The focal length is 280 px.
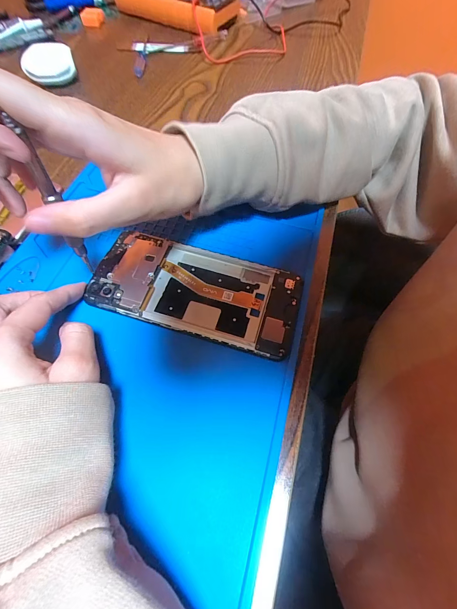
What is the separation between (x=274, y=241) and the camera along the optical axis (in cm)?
23.9

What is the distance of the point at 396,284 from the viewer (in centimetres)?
52.0

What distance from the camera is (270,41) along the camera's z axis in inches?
17.18

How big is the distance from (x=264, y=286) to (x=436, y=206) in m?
0.201

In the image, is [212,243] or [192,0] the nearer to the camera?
[212,243]

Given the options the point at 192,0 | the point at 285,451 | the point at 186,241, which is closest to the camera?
the point at 285,451

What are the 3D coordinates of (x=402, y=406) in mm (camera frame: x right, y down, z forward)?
(177, 104, 285)

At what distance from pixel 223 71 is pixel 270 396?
41.8 centimetres

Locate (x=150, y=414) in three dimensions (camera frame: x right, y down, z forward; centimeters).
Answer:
(-4.7, 6.6, 17.0)

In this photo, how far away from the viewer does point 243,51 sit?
397mm

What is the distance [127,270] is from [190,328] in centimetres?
6.7

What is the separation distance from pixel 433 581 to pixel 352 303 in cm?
42.6

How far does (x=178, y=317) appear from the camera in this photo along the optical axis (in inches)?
7.83

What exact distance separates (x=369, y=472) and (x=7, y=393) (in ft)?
1.049

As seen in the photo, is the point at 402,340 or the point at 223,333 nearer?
the point at 223,333

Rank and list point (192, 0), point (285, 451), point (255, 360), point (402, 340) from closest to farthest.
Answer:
point (285, 451) < point (255, 360) < point (402, 340) < point (192, 0)

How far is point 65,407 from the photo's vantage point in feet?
0.425

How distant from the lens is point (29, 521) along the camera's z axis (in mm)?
103

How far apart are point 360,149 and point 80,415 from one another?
0.270 m

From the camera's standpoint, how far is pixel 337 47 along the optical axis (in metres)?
0.421

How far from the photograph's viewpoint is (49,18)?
422 millimetres

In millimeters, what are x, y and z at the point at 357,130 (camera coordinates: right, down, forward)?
(104, -140, 226)
